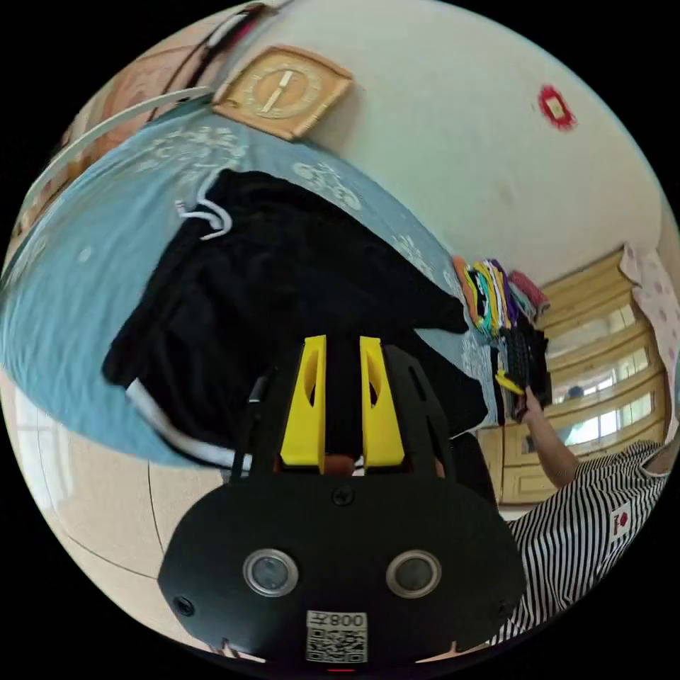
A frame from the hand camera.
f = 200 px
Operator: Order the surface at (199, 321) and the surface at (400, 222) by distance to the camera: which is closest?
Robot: the surface at (199, 321)
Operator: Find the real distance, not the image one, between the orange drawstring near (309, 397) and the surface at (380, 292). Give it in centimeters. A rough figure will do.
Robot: I can't answer that: there isn't an orange drawstring in the photo.
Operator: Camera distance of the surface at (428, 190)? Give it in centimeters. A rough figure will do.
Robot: about 83 cm
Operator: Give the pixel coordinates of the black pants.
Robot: (282, 269)
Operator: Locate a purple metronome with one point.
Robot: I can't spot any purple metronome.
